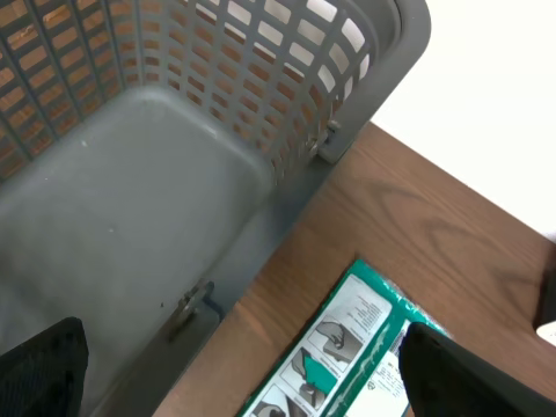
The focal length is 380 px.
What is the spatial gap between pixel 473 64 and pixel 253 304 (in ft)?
1.201

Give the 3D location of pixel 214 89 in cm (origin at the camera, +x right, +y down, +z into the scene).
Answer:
(-7.0, -12.9, 40.5)

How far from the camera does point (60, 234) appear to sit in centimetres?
37.7

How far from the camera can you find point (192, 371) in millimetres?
379

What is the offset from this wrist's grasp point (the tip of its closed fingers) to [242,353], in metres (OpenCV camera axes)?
(-0.029, 0.121, 0.304)

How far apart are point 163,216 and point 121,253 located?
0.198 feet

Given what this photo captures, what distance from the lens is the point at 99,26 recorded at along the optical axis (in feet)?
1.151

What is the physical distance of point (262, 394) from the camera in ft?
1.233

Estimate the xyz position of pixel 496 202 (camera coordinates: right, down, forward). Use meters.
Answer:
(0.312, -0.009, 0.566)

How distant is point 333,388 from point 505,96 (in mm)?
377

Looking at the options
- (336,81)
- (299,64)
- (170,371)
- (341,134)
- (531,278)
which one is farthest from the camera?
(531,278)

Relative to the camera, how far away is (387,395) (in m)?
0.407

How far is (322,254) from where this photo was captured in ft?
1.542

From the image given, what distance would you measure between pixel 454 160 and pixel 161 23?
42.4cm

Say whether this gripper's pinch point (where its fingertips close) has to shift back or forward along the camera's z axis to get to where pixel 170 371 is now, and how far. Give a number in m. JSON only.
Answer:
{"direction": "forward", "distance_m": 0.053}

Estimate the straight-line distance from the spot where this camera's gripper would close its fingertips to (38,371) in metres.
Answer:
0.046

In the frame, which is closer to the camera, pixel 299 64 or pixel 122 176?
pixel 299 64

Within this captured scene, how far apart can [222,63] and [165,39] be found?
0.209ft

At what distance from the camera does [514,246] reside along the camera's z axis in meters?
0.545

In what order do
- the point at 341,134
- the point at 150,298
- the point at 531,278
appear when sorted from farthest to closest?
the point at 531,278 > the point at 150,298 > the point at 341,134

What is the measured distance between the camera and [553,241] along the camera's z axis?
0.563 metres

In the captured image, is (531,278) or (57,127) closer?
(57,127)

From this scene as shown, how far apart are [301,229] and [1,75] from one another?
1.139ft

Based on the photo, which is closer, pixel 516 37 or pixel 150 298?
pixel 150 298

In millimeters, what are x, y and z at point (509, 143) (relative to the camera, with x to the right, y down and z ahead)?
(284, -81, 488)

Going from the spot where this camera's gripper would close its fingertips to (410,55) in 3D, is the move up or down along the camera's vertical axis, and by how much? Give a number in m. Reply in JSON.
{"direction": "up", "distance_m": 0.121}

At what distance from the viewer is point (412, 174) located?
55.7 cm
